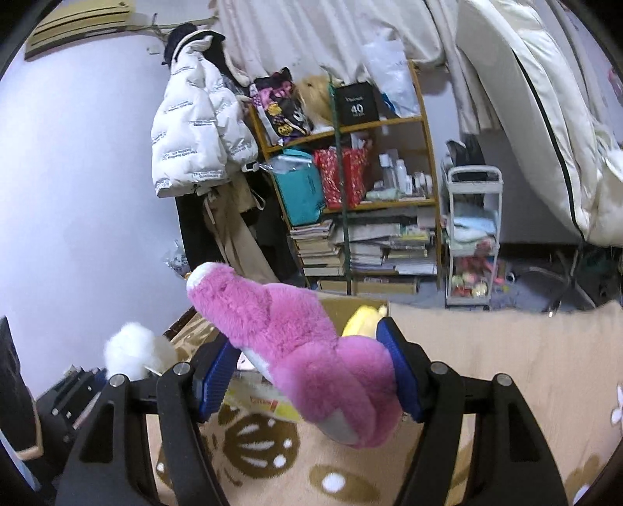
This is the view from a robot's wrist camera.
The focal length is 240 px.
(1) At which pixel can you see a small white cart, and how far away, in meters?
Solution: column 473, row 238, 0.685 meters
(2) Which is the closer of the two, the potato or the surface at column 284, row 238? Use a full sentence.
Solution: This image doesn't seem to have a potato in it.
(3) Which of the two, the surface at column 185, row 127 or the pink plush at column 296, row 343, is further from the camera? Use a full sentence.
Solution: Between the surface at column 185, row 127 and the pink plush at column 296, row 343, the one lying at greater depth is the surface at column 185, row 127.
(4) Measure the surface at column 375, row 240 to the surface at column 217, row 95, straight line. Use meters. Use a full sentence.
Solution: Measured in 3D, the distance from the surface at column 375, row 240 to the surface at column 217, row 95 is 0.941 meters.
